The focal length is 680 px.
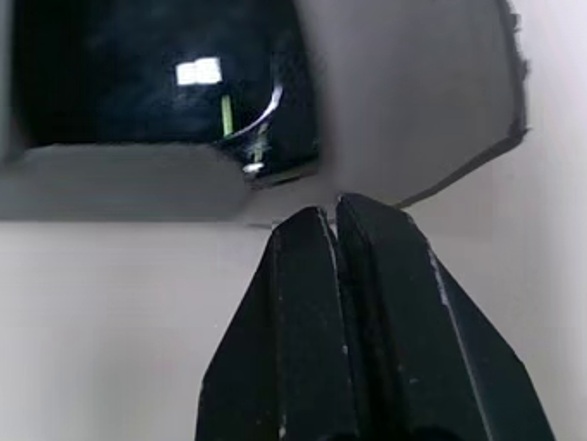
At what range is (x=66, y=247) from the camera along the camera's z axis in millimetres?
123

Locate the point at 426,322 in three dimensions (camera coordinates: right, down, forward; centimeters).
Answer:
(1.3, 1.0, 6.7)

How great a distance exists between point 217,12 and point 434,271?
7.2 centimetres

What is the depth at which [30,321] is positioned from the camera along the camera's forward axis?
11.8 cm

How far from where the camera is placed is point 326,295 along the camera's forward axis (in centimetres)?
7.1

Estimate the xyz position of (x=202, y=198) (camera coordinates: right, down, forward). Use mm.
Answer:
(-16, -4, 120)

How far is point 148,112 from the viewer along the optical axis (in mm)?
118

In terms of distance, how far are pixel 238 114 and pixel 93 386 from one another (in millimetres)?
53

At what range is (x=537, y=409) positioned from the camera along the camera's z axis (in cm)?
6.4

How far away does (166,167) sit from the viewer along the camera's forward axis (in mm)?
109

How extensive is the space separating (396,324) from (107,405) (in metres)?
0.07

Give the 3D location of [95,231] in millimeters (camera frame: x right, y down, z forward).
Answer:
(-37, 2, 125)

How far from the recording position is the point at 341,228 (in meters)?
0.09

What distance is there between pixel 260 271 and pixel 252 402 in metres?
0.02

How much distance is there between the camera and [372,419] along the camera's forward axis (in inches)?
2.50

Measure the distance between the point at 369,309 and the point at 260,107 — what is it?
60 mm

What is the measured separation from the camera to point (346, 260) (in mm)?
81
